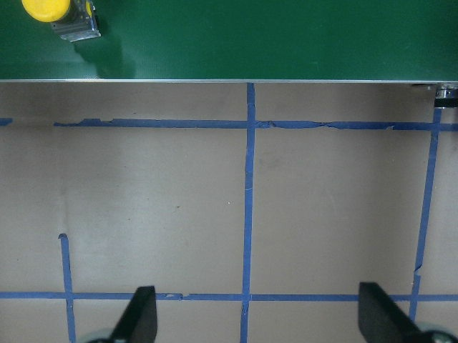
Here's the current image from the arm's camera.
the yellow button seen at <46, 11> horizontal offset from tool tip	Left: 0.170 m.
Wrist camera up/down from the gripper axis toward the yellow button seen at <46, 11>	Up.
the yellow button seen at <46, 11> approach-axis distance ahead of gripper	0.141 m.
